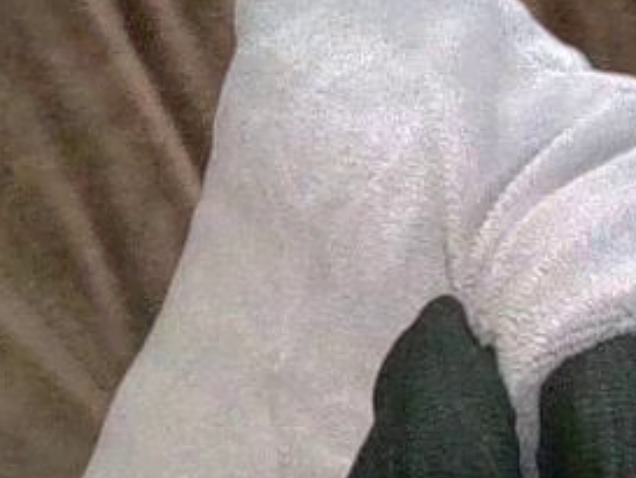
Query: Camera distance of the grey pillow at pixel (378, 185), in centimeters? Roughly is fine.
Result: 12 cm
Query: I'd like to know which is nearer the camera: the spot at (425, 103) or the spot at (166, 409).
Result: the spot at (425, 103)
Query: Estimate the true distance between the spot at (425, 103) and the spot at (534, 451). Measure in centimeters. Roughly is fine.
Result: 5 cm
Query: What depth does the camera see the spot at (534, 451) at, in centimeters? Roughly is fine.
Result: 8 cm
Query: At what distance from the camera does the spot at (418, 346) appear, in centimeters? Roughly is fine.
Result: 9 cm
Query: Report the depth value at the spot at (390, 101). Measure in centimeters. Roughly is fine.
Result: 13 cm
